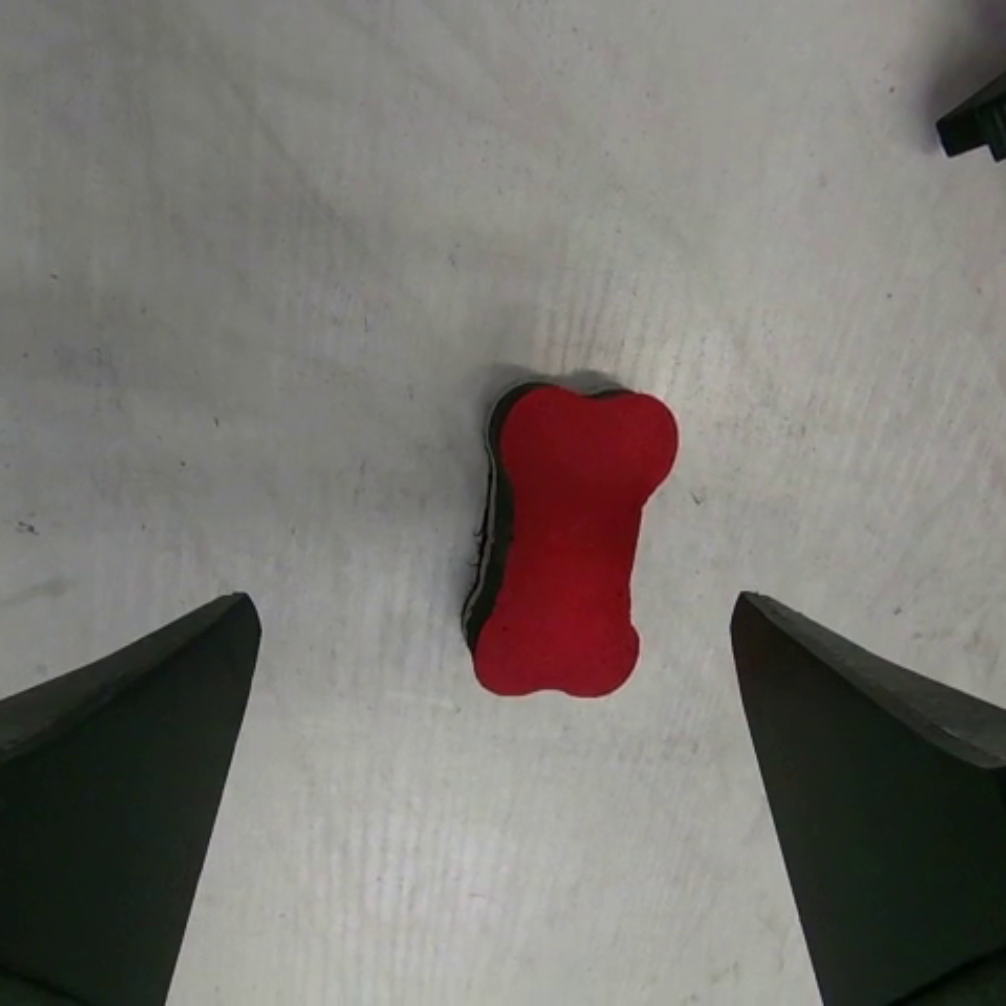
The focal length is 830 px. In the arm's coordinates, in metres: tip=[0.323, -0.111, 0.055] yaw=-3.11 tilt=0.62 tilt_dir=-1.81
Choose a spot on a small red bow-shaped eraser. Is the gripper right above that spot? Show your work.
Small red bow-shaped eraser: at (564, 541)
Where the gripper would land: (459, 538)
Error right in the picture ≈ 0.020 m
Error up in the picture ≈ 0.003 m
Picture right, in the arm's axes = (cos(yaw), sin(yaw)) = (cos(-3.11), sin(-3.11)) = (-1.000, -0.032)
Picture up, in the arm's axes = (-sin(yaw), cos(yaw)) = (0.032, -1.000)
Move = error right × picture right + error up × picture up = 0.020 × (-1.000, -0.032) + 0.003 × (0.032, -1.000) = (-0.020, -0.004) m
New position = tip + move = (0.323, -0.111) + (-0.020, -0.004) = (0.303, -0.115) m
Distance to move = √((-0.020)² + (-0.004)²) = 0.02040 m
Lined up (within 0.02 m)? 0.02040 ≥ 0.02, so no
